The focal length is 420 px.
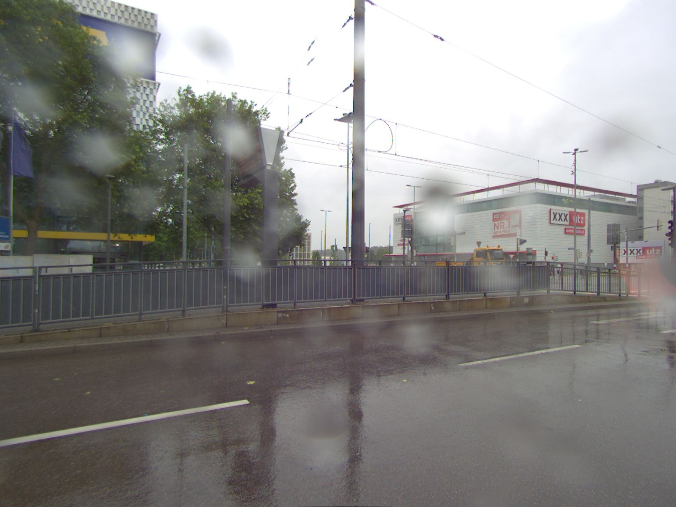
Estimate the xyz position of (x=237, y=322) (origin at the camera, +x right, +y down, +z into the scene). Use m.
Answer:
(-1.88, 1.24, 7.81)

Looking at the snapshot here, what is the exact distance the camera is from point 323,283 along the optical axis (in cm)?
881

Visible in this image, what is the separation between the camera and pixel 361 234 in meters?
9.75

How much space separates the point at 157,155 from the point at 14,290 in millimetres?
34305

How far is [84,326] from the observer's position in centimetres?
661

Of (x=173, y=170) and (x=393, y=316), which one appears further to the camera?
(x=173, y=170)

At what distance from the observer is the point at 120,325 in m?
6.89

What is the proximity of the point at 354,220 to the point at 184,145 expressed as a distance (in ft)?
13.0

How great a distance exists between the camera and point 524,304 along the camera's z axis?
11602 mm

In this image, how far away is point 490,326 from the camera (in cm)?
1129

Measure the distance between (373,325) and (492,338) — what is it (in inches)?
176

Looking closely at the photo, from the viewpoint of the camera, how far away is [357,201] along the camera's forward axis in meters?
9.76

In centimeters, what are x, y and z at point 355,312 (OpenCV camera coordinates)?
(39, 124, 910)

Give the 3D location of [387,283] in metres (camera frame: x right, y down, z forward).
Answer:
(1.18, 0.69, 9.75)

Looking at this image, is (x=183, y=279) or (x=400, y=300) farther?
(x=400, y=300)

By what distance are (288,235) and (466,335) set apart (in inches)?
2013

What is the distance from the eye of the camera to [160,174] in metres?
35.7

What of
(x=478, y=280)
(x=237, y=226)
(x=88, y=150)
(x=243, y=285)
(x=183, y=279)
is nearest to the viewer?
(x=183, y=279)

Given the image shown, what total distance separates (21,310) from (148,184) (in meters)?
28.3

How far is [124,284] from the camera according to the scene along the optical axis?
7.04 metres

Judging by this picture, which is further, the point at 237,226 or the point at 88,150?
the point at 237,226

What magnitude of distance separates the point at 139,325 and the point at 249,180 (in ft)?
12.5

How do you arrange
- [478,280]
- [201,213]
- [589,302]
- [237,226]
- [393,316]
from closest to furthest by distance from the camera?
[393,316]
[478,280]
[589,302]
[237,226]
[201,213]
